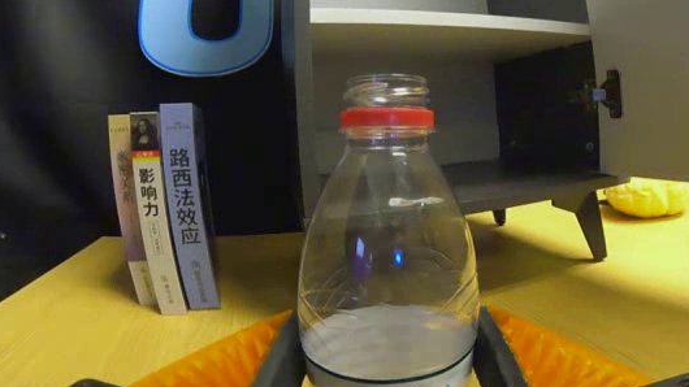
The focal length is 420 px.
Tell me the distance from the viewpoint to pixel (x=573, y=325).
0.362 meters
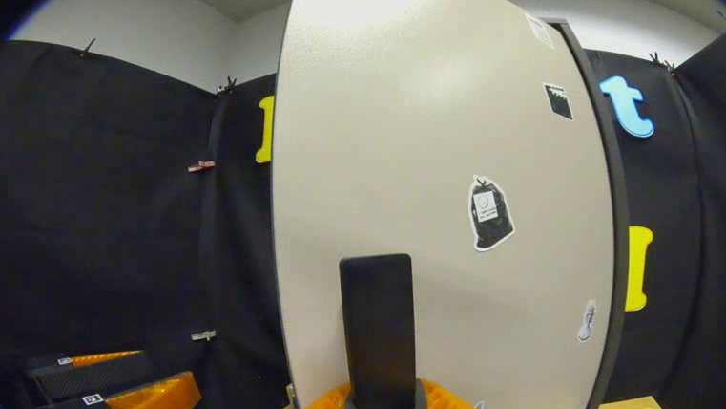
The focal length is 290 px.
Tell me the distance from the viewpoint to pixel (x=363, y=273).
0.109 meters
